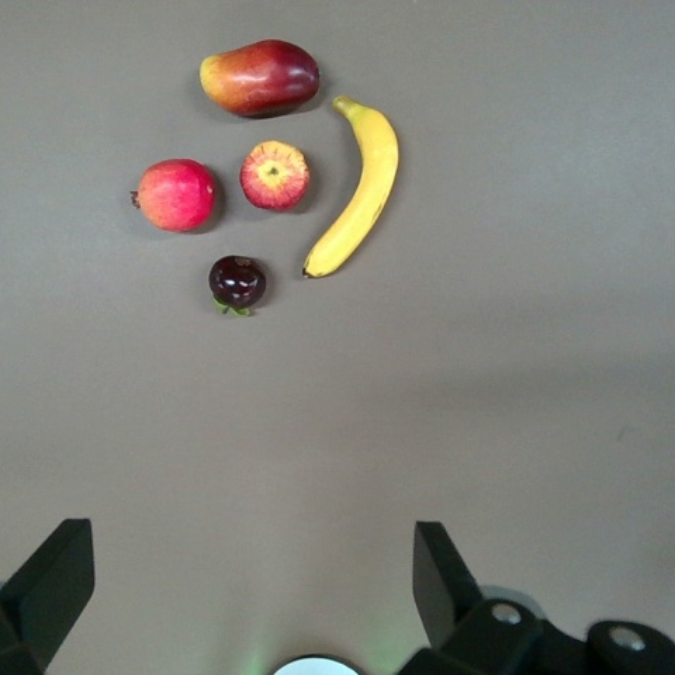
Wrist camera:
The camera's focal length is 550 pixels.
I need to point straight at the small dark round fruit seen at (236, 280). How much left/right, how much up/down? Roughly 43 millimetres left and 92 millimetres up.
What's the approach-axis offset to the small dark round fruit seen at (236, 280) from the fingertips? Roughly 418 millimetres ahead of the tips.
